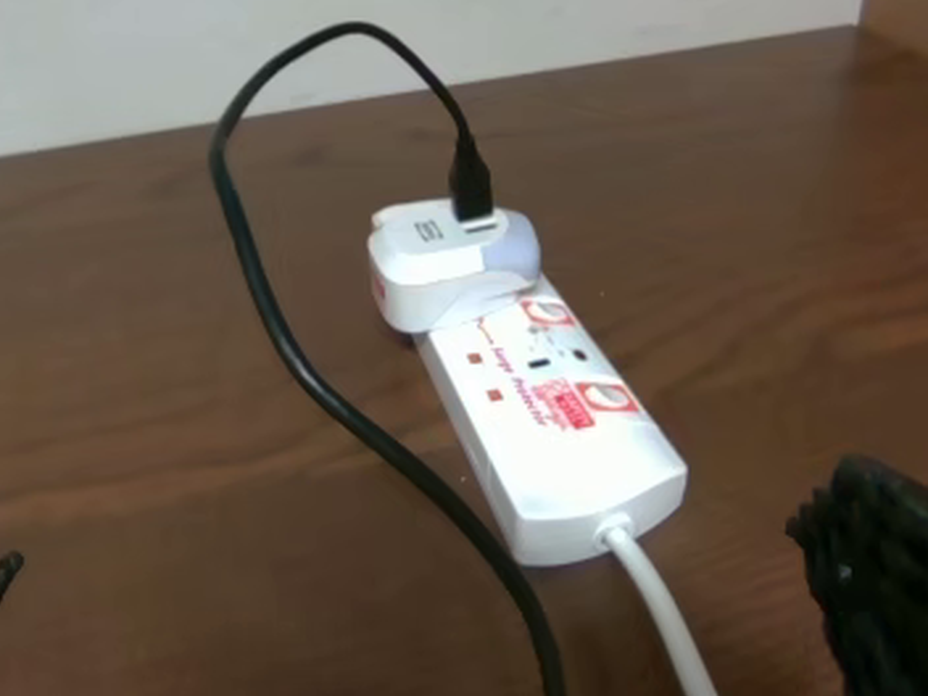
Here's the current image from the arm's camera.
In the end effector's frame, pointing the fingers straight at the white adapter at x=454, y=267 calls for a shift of 3.3 centimeters right and 8.1 centimeters down.
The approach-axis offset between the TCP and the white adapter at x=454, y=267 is 23.4 centimeters.
